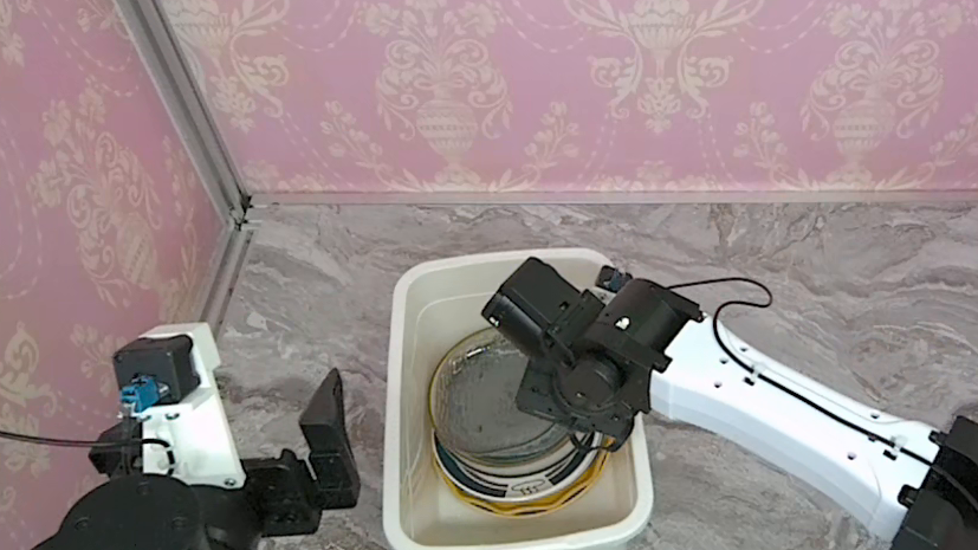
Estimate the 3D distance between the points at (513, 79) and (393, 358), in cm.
43.5
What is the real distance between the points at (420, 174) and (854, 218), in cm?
61.5
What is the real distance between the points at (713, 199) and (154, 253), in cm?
73.3
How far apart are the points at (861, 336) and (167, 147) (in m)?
0.909
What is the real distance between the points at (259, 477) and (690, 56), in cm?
78.2
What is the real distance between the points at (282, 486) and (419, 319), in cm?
45.5
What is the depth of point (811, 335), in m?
1.091
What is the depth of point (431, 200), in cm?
126.5
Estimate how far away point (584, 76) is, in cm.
111.6
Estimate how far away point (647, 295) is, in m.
0.617
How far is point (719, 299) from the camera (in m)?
1.114
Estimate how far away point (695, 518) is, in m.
0.937
